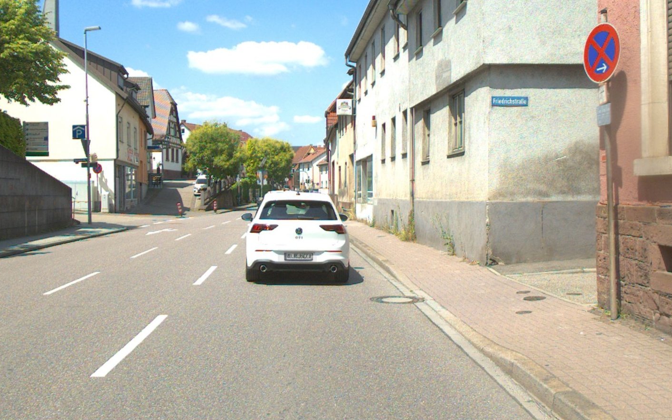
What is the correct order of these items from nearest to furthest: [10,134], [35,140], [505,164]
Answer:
[505,164] < [10,134] < [35,140]

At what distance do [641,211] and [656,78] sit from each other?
125 centimetres

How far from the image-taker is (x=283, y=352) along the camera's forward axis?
7.32m

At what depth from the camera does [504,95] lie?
13334mm

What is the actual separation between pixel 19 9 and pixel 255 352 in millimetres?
25662

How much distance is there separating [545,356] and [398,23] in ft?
60.7

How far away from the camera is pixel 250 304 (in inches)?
407

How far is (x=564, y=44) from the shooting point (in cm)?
1328

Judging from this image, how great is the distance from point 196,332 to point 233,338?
47 centimetres

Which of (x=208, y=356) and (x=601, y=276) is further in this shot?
(x=601, y=276)

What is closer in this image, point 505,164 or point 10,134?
point 505,164

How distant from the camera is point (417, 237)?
1979 centimetres

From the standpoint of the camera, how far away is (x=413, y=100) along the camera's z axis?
19556 mm

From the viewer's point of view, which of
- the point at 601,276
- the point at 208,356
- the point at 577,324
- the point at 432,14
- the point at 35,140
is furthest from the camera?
the point at 35,140

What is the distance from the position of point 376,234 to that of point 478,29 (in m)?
11.0

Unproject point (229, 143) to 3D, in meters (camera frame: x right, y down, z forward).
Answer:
(-9.36, -5.59, 67.12)

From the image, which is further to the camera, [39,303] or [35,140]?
[35,140]

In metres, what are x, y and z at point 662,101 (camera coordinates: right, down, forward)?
(3.15, -0.99, 7.44)

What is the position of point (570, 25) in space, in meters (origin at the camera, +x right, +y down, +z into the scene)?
(4.06, -3.03, 13.29)

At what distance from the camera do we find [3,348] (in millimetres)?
7249

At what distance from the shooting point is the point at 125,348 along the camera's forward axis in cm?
725

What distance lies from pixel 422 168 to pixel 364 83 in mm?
14104

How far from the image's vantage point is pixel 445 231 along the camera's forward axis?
15797 mm
